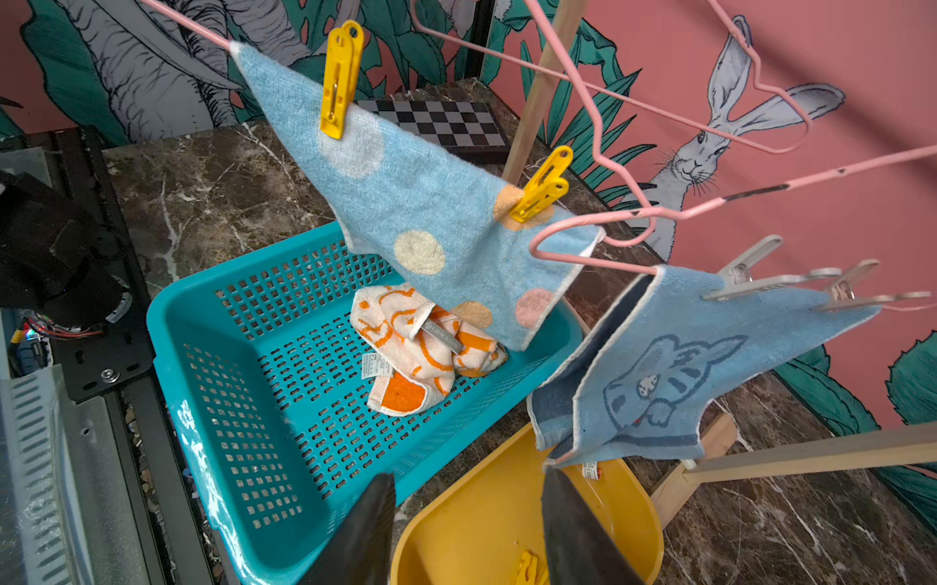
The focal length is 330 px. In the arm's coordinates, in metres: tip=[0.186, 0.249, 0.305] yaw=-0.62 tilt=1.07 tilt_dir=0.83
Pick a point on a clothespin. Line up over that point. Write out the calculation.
Clothespin: pixel (548, 185)
Going straight down, the gripper lands at: (408, 521)
Gap right in the image ≈ 0.053 m
Gap up in the image ≈ 0.156 m
Image right, in the arm's axes = (cos(yaw), sin(yaw)) = (cos(-0.62), sin(-0.62)) = (0.814, -0.581)
Image up, in the arm's axes = (-sin(yaw), cos(yaw)) = (0.581, 0.814)
Move = gap right × image right + gap up × image up = 0.053 × (0.814, -0.581) + 0.156 × (0.581, 0.814) = (0.134, 0.096) m
New position = tip + move = (0.186, 0.249) + (0.134, 0.096) = (0.320, 0.345) m
Length of the move = √(0.134² + 0.096²) = 0.165 m
Already lined up (within 0.02 m)? 0.165 ≥ 0.02, so no
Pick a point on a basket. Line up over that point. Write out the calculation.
Basket: pixel (284, 439)
Going straight down, the gripper lands at: (408, 521)
Gap right in the image ≈ -0.129 m
Gap up in the image ≈ 0.066 m
Image right, in the arm's axes = (cos(yaw), sin(yaw)) = (cos(-0.62), sin(-0.62)) = (0.814, -0.581)
Image up, in the arm's axes = (-sin(yaw), cos(yaw)) = (0.581, 0.814)
Move = gap right × image right + gap up × image up = -0.129 × (0.814, -0.581) + 0.066 × (0.581, 0.814) = (-0.067, 0.129) m
New position = tip + move = (0.186, 0.249) + (-0.067, 0.129) = (0.119, 0.378) m
Length of the move = √((-0.067)² + 0.129²) = 0.145 m
Already lined up (within 0.02 m)? 0.145 ≥ 0.02, so no
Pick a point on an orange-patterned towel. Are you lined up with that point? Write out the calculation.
Orange-patterned towel: pixel (392, 311)
Going straight down, the gripper lands at: (408, 521)
Gap right in the image ≈ -0.039 m
Gap up in the image ≈ 0.194 m
Image right, in the arm's axes = (cos(yaw), sin(yaw)) = (cos(-0.62), sin(-0.62)) = (0.814, -0.581)
Image up, in the arm's axes = (-sin(yaw), cos(yaw)) = (0.581, 0.814)
Move = gap right × image right + gap up × image up = -0.039 × (0.814, -0.581) + 0.194 × (0.581, 0.814) = (0.081, 0.181) m
New position = tip + move = (0.186, 0.249) + (0.081, 0.181) = (0.267, 0.430) m
Length of the move = √(0.081² + 0.181²) = 0.198 m
Lined up (within 0.02 m)? 0.198 ≥ 0.02, so no
